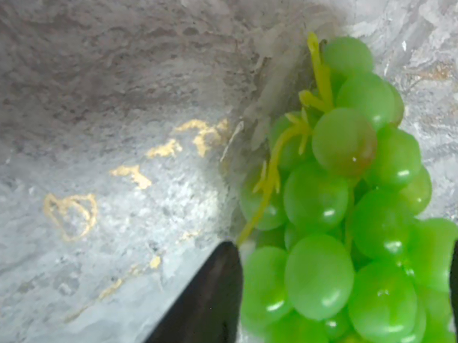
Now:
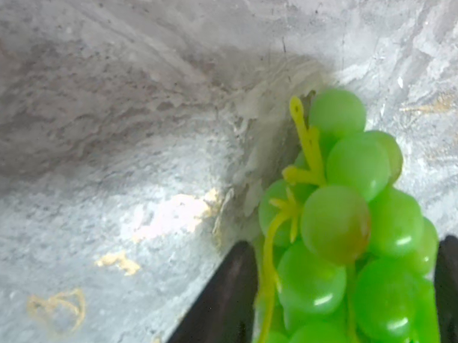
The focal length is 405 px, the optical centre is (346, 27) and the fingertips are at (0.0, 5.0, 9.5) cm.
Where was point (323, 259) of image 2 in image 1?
[331, 172]
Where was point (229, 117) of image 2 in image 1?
[247, 52]
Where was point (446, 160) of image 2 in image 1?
[439, 127]
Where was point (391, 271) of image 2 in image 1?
[389, 199]
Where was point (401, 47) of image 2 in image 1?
[408, 12]
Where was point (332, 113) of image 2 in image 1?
[343, 56]
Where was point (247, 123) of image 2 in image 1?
[262, 60]
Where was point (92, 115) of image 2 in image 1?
[124, 29]
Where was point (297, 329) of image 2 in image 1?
[299, 241]
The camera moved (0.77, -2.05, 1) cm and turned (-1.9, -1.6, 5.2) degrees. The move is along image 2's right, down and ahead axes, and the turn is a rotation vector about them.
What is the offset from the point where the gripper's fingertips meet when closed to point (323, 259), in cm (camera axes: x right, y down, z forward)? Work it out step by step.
Match in image 1: (331, 172)
Lens distortion: small
Corrected for the turn = (331, 172) rotated by (1.9, 1.6, -5.2) degrees = (355, 157)
Parallax in y = 157 - 259 = -102 px
Pixels from centre = 157 - 27 = 130 px
Depth = (focal length × move down - pixels from centre × move ahead) / parallax = (405 × (-2.05) - 130 × 1) / (-102) = (-830.25 - 130) / (-102) = -960.25 / (-102) = 9.4 cm
Right of the camera ≈ -0.5 cm
Down from the camera ≈ 5.0 cm
Offset = (right, down, depth) - fingertips = (-0.5, 5.0, 9.4) - (0.0, 5.0, 9.5) = (-0.5, 0.0, -0.1) cm
Between the fingers? yes
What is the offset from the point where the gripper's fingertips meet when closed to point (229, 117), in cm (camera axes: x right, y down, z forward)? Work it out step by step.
Match in image 1: (247, 52)
Lens distortion: small
Corrected for the turn = (247, 52) rotated by (1.9, 1.6, -5.2) degrees = (261, 47)
Parallax in y = 47 - 117 = -70 px
Pixels from centre = 47 - 27 = 20 px
Depth = (focal length × move down - pixels from centre × move ahead) / parallax = (405 × (-2.05) - 20 × 1) / (-70) = (-830.25 - 20) / (-70) = -850.25 / (-70) = 12.1 cm
Right of the camera ≈ -3.5 cm
Down from the camera ≈ 2.5 cm
Offset = (right, down, depth) - fingertips = (-3.5, 2.5, 12.1) - (0.0, 5.0, 9.5) = (-3.5, -2.5, 2.6) cm
Between the fingers? no
